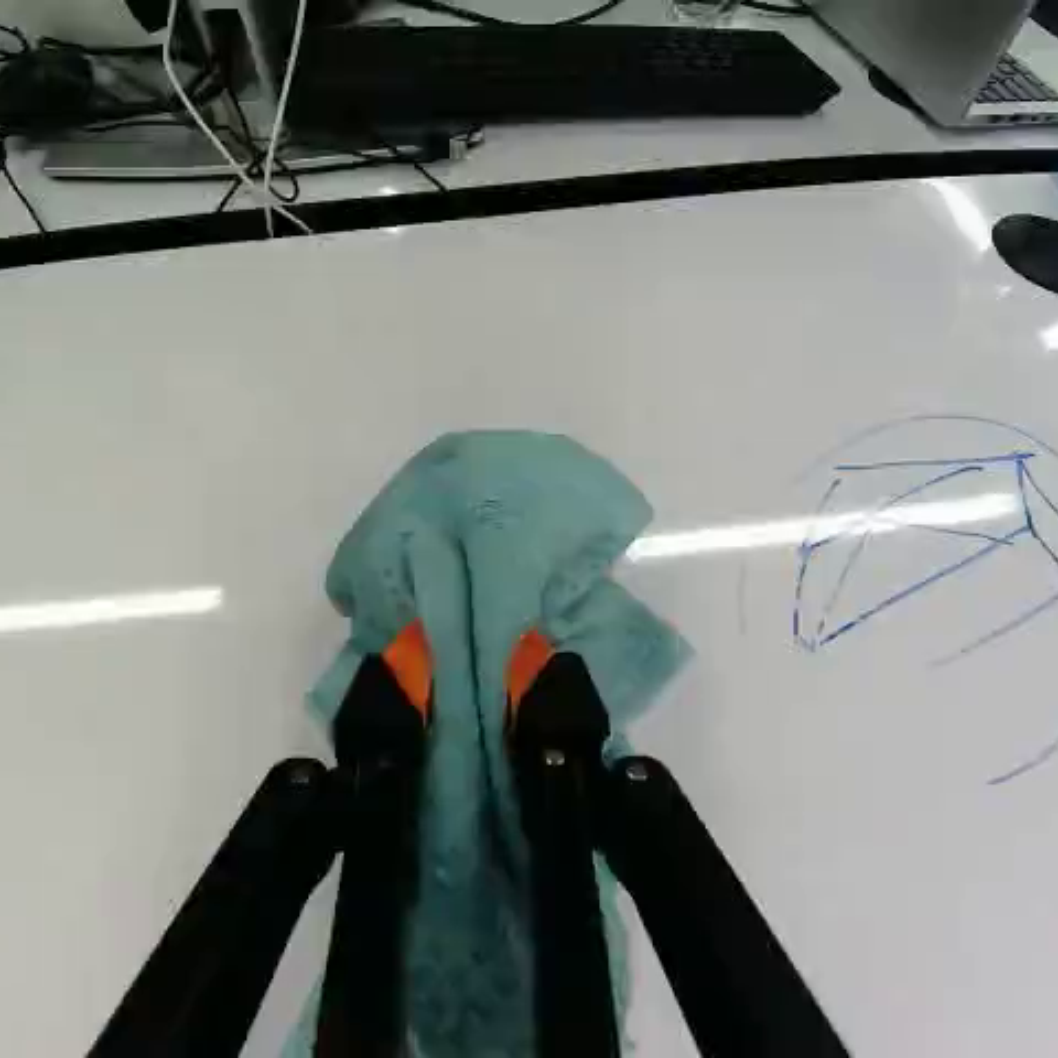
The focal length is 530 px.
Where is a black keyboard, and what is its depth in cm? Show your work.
Location: (364, 78)
Endpoints: (294, 79), (832, 79)
Apparent size = 832 - 294 = 538 px
True size: about 43.0 cm
Depth = focal length * true size / apparent size = 530 * 43.0 / 538 = 42.4 cm
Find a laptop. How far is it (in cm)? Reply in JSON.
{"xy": [975, 65], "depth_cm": 38.3}
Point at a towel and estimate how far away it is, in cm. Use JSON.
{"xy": [497, 534], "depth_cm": 14.6}
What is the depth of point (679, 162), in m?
0.410
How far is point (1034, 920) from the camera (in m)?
0.210
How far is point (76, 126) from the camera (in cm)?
39.2
